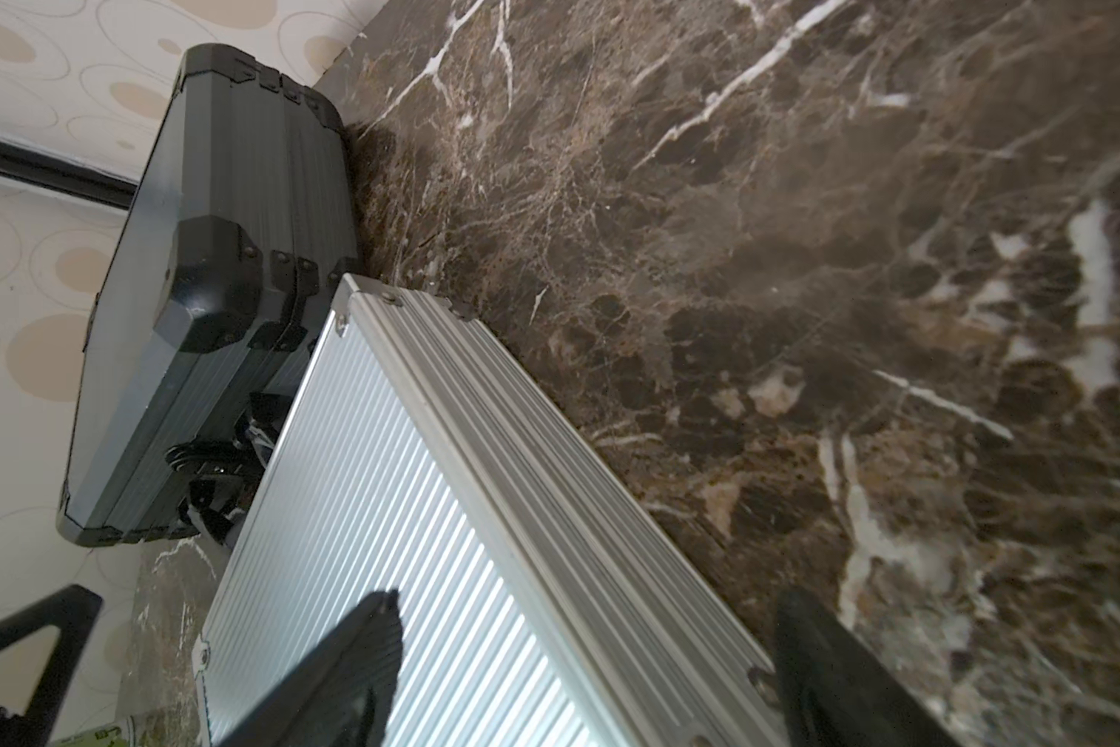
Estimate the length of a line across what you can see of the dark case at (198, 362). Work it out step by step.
Physical size ≈ 36.0 cm
Edge pixels: (134, 541), (299, 85)
Apparent size = √((299 - 134)² + (541 - 85)²) = 485 px
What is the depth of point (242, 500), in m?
0.376
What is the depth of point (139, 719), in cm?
51.6
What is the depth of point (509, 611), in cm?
11.9
